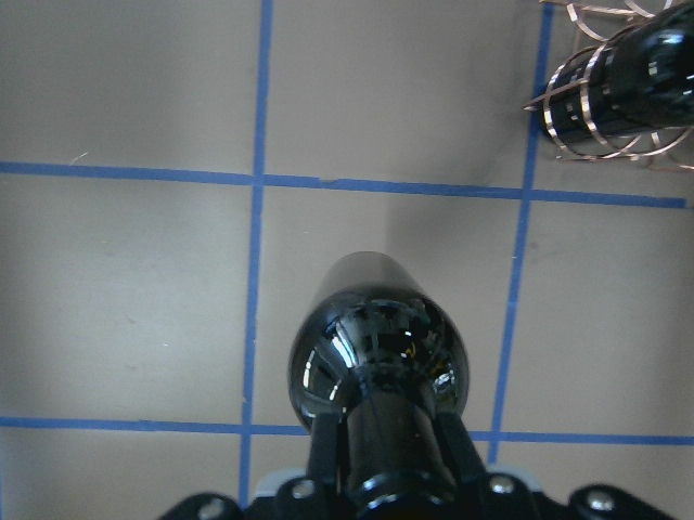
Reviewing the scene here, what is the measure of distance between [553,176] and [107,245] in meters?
0.421

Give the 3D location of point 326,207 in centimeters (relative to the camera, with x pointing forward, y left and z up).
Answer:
(46.7, 2.5, 4.6)

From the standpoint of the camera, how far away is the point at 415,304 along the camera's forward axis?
201mm

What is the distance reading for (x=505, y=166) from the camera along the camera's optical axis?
468 mm

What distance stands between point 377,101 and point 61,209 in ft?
1.000

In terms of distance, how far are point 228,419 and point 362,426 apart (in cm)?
39.2

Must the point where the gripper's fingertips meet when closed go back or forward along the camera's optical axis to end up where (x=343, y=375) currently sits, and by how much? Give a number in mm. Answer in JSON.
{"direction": "forward", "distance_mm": 20}

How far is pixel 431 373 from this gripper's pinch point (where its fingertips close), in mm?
35

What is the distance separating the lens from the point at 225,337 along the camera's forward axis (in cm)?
48.2

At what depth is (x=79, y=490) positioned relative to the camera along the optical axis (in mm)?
500

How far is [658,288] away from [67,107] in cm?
58.1

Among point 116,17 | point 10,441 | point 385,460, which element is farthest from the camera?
point 10,441

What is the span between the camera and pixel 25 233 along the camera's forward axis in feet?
1.502

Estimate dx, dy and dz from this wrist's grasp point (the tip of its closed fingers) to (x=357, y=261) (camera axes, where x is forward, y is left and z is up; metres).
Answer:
(0.161, 0.008, 0.057)

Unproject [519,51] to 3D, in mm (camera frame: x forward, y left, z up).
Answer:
(451, -150, 185)

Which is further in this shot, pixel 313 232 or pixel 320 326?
pixel 313 232

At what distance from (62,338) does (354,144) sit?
0.331 meters

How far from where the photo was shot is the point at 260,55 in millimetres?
443

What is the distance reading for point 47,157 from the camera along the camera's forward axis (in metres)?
0.448

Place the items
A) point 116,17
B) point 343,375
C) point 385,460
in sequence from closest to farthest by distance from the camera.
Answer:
1. point 385,460
2. point 343,375
3. point 116,17

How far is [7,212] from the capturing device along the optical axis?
45.4cm

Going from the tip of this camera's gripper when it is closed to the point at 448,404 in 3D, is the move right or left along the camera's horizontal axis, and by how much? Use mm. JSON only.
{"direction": "right", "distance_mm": 25}

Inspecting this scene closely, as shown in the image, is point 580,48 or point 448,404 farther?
point 580,48

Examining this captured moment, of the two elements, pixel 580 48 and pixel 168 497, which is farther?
pixel 168 497

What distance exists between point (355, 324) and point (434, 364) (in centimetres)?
3.3

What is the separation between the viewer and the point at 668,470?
52.7 cm

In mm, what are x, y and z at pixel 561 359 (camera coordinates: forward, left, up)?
(501, -208, -103)
